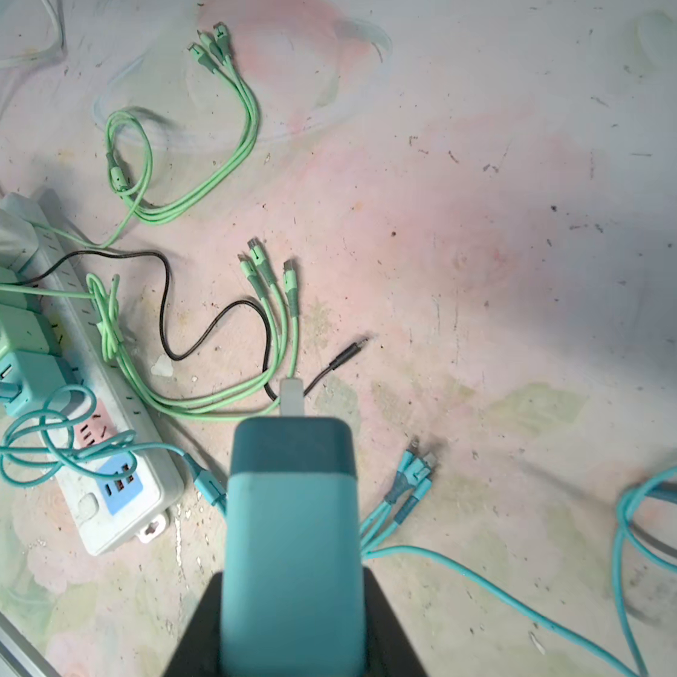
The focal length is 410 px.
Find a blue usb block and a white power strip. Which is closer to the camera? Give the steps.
Blue usb block: pixel (294, 593), depth ≈ 7.2 cm
White power strip: pixel (104, 530), depth ≈ 29.4 cm
Compare the depths: 7.2 < 29.4
Closer to the camera: blue usb block
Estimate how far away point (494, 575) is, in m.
0.239
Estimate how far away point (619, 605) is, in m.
0.218
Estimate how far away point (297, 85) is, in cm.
31.8
